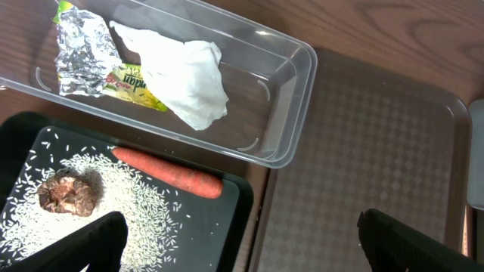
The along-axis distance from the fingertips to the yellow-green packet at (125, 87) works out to 215 mm.
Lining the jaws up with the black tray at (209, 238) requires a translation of 43 mm to the left and 175 mm down.
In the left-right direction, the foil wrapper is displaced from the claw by 180 mm to the left.
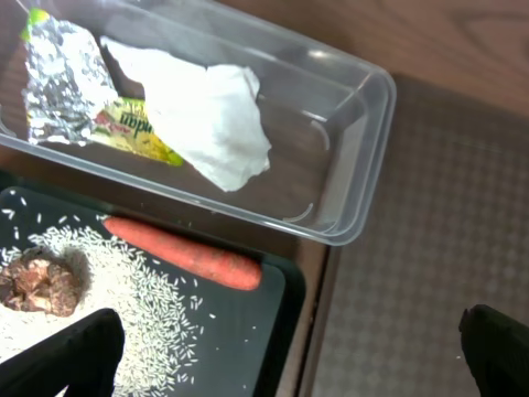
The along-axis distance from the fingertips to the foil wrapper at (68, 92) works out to 226 mm.
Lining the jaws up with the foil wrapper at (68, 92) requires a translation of 182 mm to the left and 23 mm up.
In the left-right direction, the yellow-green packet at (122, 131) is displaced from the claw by 141 mm to the left.
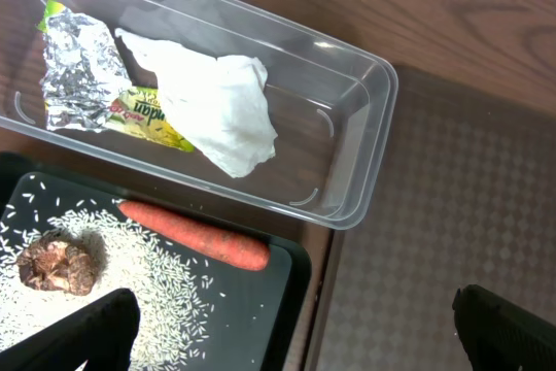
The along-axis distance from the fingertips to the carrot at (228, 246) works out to 161 mm.
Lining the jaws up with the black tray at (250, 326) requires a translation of 43 mm to the left and 176 mm down.
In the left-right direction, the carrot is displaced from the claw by 59 mm to the left.
